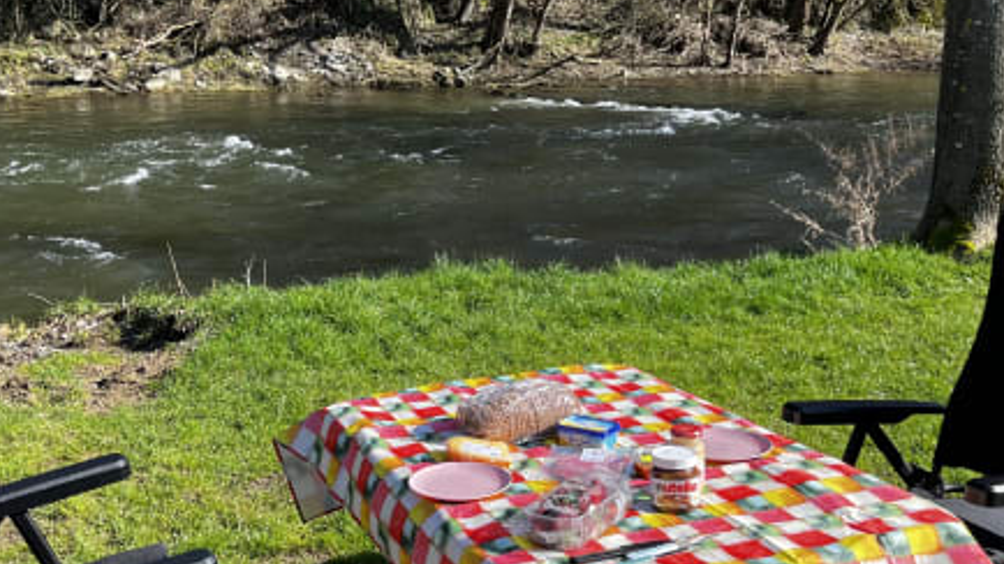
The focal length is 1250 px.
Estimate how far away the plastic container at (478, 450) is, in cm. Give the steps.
Endpoints: (446, 446), (518, 456)
True span ~ 18.1 cm
Apparent span = sqrt((518 - 446)**2 + (456 - 446)**2) = 73 px
Depth = focal length * true span / apparent span = 1250 * 18.1 / 73 = 309.9 cm
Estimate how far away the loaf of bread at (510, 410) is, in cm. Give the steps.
Endpoints: (456, 419), (579, 402)
True span ~ 32.1 cm
Apparent span = sqrt((579 - 456)**2 + (419 - 402)**2) = 124 px
Depth = focal length * true span / apparent span = 1250 * 32.1 / 124 = 323.6 cm
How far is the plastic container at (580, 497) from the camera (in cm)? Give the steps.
Endpoints: (527, 507), (628, 507)
True span ~ 21.5 cm
Apparent span = 628 - 527 = 101 px
Depth = focal length * true span / apparent span = 1250 * 21.5 / 101 = 266.1 cm
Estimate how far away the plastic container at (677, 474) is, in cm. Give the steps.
Endpoints: (677, 443), (677, 513)
True span ~ 15.4 cm
Apparent span = 513 - 443 = 70 px
Depth = focal length * true span / apparent span = 1250 * 15.4 / 70 = 275.0 cm
